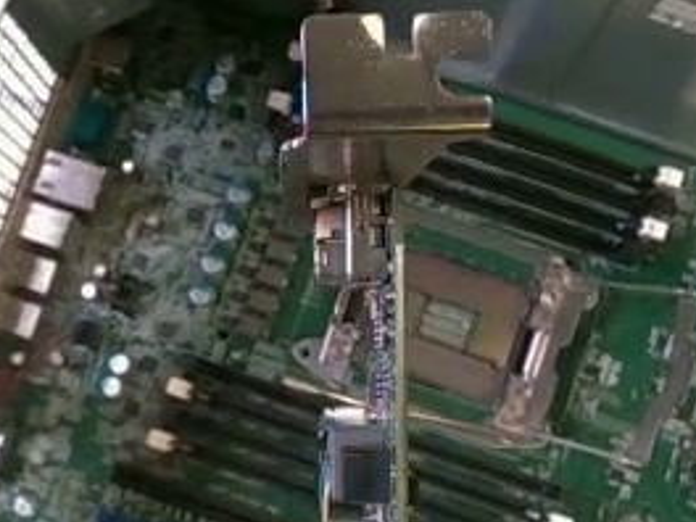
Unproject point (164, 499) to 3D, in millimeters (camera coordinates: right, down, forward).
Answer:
(-69, 90, 383)

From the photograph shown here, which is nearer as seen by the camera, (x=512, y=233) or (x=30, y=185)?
(x=30, y=185)

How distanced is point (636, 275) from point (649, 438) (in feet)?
0.204

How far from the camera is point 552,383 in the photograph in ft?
1.266

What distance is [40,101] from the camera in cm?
36.9

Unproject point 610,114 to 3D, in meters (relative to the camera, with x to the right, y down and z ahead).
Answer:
(0.097, -0.054, 0.402)

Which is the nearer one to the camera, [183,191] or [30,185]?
[30,185]

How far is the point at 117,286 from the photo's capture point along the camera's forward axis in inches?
15.61

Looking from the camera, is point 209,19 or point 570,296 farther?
point 209,19

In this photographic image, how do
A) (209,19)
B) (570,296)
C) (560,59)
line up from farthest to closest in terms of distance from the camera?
(209,19) > (570,296) > (560,59)

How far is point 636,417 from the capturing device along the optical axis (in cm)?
39.4

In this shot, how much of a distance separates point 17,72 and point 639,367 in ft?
0.813

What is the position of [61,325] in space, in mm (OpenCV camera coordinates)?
(-112, 25, 397)

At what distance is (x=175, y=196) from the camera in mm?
410

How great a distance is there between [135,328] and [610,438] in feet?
0.609

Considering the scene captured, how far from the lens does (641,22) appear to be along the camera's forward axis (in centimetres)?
30.6

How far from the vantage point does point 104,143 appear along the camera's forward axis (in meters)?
0.409

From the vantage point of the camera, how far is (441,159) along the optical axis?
412 millimetres

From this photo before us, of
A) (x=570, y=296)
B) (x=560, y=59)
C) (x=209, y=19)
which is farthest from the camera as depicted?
(x=209, y=19)

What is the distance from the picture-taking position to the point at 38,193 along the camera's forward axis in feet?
1.240

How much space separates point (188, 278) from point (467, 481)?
132 millimetres

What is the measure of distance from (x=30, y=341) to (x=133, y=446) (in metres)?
0.057

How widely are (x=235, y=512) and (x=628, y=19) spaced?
0.219 metres
